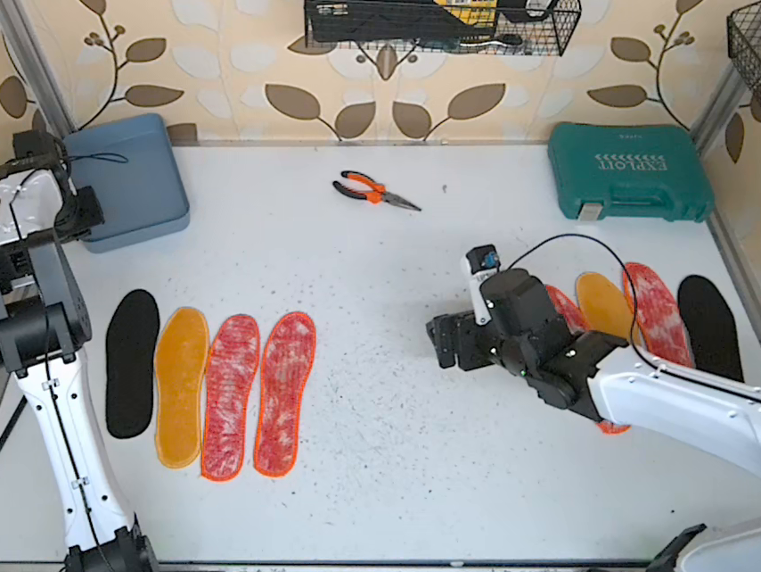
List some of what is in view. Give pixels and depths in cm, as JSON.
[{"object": "green tool case", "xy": [601, 170], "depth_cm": 112.9}, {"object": "orange handled pliers", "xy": [377, 194], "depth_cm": 114.3}]
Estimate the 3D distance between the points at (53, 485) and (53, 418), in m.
0.07
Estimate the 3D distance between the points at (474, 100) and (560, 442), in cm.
59.7
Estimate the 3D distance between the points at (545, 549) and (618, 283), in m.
0.42
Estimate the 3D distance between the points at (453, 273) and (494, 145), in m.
0.32
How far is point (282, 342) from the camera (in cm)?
96.9
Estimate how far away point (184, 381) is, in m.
0.93
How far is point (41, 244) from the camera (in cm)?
65.7
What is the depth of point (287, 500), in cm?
83.9
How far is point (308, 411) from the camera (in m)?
0.91
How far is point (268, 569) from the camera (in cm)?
78.6
